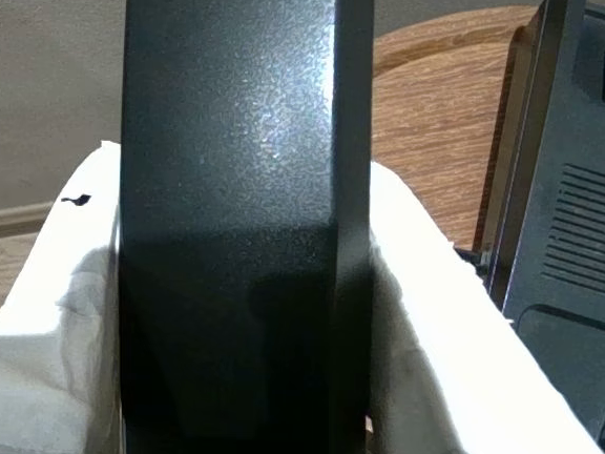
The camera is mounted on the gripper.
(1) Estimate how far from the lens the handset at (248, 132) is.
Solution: Around 10.1 cm.
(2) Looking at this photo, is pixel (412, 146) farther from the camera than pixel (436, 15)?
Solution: No.
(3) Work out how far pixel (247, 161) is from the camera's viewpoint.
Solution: Around 10.1 cm.
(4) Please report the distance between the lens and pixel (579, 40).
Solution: Around 32.7 cm.
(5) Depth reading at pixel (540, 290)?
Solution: Around 30.6 cm.
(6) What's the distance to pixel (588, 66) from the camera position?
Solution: Around 34.1 cm.
